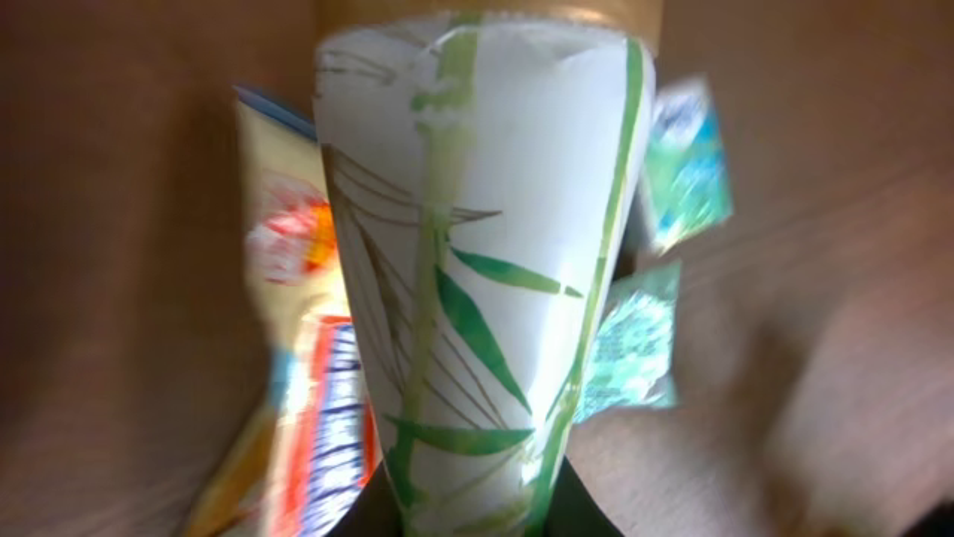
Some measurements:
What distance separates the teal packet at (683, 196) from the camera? Maybe 0.245 metres.
